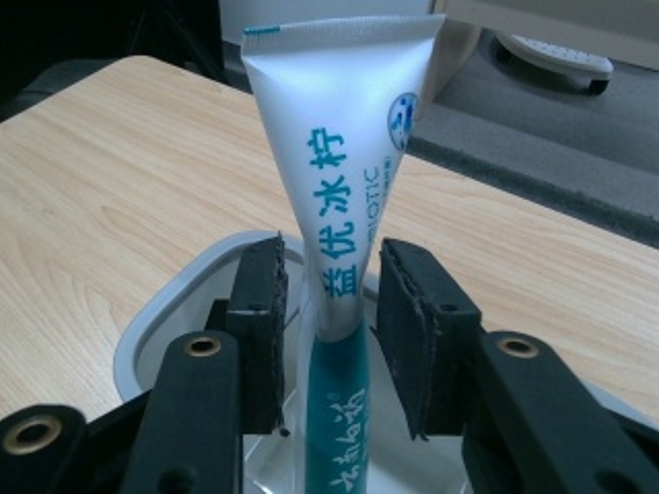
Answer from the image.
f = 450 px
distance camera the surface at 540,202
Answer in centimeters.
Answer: It's about 123.6 cm away.
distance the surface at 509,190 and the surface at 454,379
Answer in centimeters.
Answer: About 128.8 cm.
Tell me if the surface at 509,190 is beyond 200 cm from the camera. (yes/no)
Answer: No.
